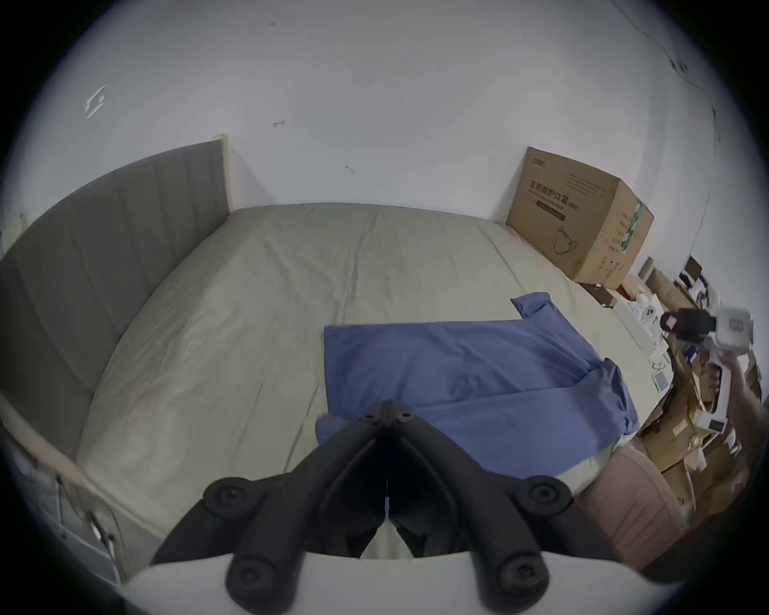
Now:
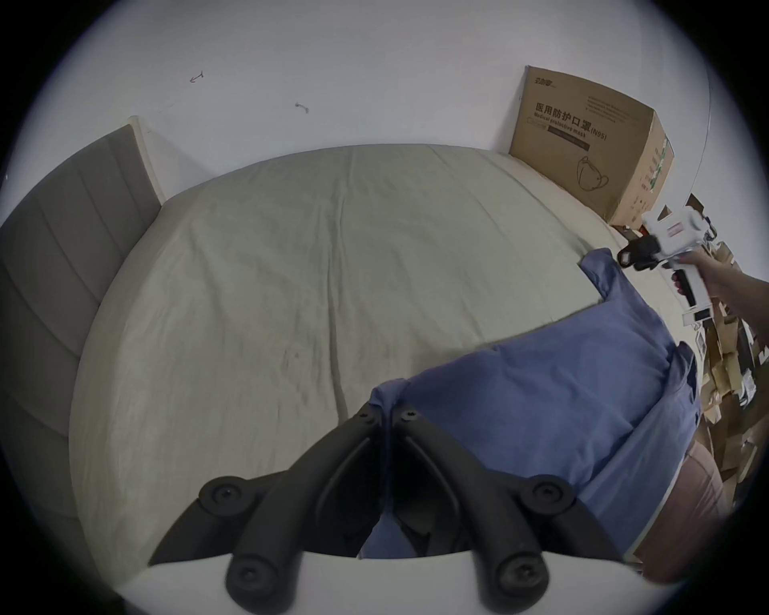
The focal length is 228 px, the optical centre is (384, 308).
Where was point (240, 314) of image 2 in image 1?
[303, 284]
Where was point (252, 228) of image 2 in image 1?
[311, 247]
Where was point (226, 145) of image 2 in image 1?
[291, 184]
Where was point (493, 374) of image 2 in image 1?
[419, 327]
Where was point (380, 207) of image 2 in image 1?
[387, 251]
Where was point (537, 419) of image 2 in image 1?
[441, 354]
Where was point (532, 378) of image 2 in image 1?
[443, 336]
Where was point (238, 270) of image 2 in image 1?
[302, 266]
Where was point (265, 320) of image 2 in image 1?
[316, 289]
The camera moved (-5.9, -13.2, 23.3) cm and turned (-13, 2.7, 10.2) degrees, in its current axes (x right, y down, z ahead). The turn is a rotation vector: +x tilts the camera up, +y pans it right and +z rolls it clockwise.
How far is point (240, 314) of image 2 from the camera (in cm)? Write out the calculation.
In image 1: (303, 284)
Lens distortion: too large to triangulate
Depth: about 22.5 cm
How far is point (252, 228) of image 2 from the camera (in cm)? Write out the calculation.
In image 1: (311, 247)
Lens distortion: too large to triangulate
Depth: about 33.0 cm
